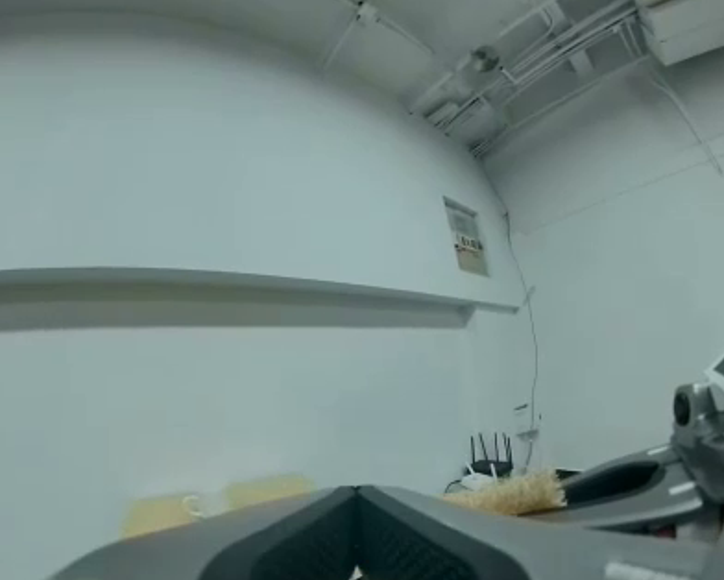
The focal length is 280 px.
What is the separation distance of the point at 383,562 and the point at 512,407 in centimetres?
221.4

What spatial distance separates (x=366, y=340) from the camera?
51.25 inches

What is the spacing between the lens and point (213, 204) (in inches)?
35.90

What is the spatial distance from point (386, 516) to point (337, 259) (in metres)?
1.106

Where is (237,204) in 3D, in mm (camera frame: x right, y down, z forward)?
(-448, -326, 967)

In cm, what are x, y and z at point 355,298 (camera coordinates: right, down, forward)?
(-3.0, 3.9, 133.7)

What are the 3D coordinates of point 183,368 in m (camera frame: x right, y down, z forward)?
(-0.613, 0.253, 0.823)

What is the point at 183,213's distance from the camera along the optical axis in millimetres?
841

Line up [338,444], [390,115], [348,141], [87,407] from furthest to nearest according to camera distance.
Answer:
[390,115] → [348,141] → [338,444] → [87,407]

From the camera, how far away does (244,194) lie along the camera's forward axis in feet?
3.263

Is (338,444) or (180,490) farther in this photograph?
(338,444)

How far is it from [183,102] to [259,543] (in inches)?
56.05

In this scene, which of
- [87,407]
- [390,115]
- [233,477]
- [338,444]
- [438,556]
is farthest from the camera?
[390,115]

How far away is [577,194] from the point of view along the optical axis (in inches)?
72.39

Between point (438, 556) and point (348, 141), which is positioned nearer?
point (438, 556)

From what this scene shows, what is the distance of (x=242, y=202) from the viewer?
3.220ft

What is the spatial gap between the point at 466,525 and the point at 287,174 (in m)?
1.262

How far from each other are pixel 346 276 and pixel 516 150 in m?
2.124

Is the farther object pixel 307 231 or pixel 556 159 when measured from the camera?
pixel 556 159

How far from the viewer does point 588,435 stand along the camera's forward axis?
61.43 inches

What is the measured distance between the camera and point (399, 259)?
138.0 centimetres

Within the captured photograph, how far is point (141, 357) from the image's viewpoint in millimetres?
751

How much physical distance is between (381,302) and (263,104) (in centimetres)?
111.6
